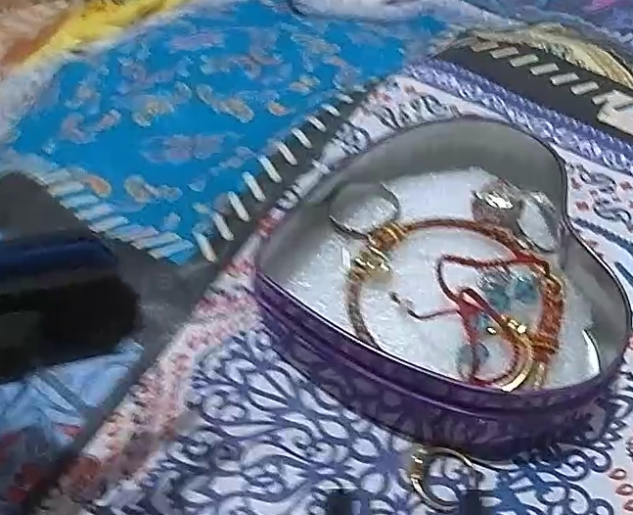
Who's closer to the camera, point (630, 108) or point (549, 24)?
=> Point (630, 108).
Quick one: depth of point (64, 235)? Roughly is fine.
=> 12 centimeters.
depth of point (280, 276)
Roughly is fine.
=> 17 centimeters.
Does point (14, 444) appear closer to the camera than point (519, 336) in this picture? (Y/N)
=> N.
Tell me how far it is between point (64, 235) and point (549, 24). Roughly is fine.
=> 35 centimeters.
